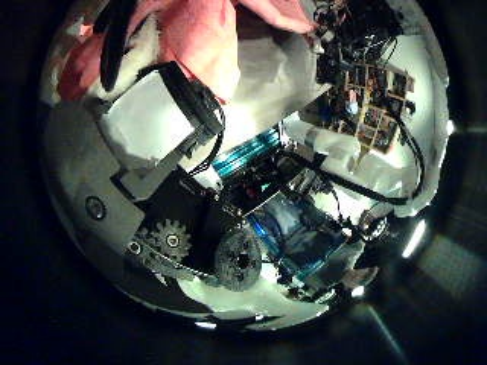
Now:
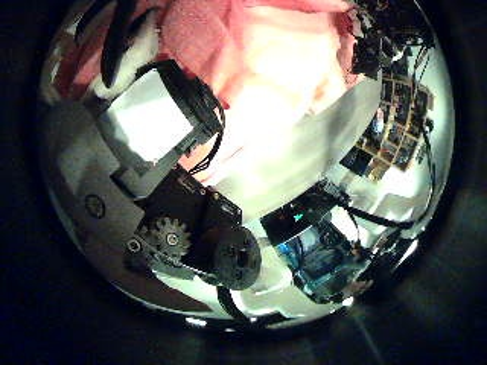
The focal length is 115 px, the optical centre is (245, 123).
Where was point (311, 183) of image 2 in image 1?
[261, 124]
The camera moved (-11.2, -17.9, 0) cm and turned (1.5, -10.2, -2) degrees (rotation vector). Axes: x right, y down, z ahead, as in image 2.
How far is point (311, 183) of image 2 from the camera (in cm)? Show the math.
Same point in image 1: (261, 124)
Lens distortion: too large to triangulate
Depth by eye: about 31.4 cm
